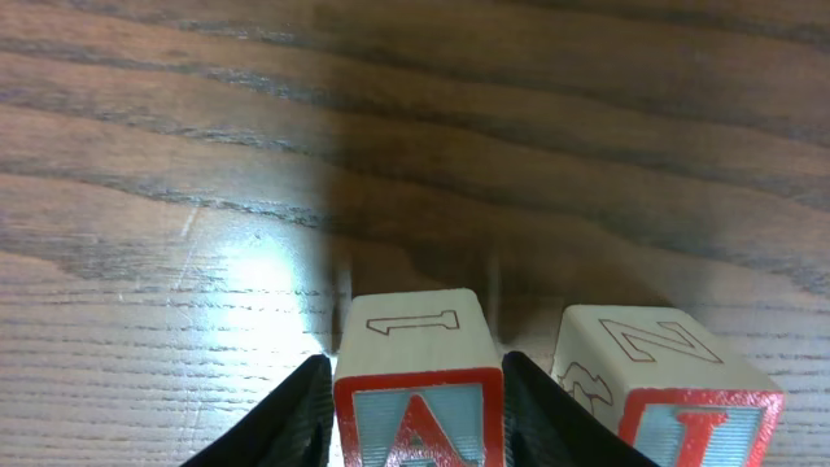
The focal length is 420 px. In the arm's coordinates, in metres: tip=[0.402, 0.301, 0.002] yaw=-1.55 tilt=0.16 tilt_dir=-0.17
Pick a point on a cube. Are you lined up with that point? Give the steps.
Cube: pixel (419, 380)
Where the gripper would land: (410, 386)
Offset right in the picture ≈ 0.001 m
Offset up in the picture ≈ 0.015 m
Picture right, in the arm's axes = (cos(yaw), sin(yaw)) = (cos(-1.55), sin(-1.55)) = (0.021, -1.000)
Picture up, in the arm's axes = (-sin(yaw), cos(yaw)) = (1.000, 0.021)
Move = offset right × picture right + offset up × picture up = 0.001 × (0.021, -1.000) + 0.015 × (1.000, 0.021) = (0.015, -0.001) m
Target = tip + move = (0.402, 0.301) + (0.015, -0.001) = (0.417, 0.300) m
Distance to move = √(0.015² + (-0.001)²) = 0.015 m
Lined up (within 0.02 m)? 0.015 < 0.02, so yes
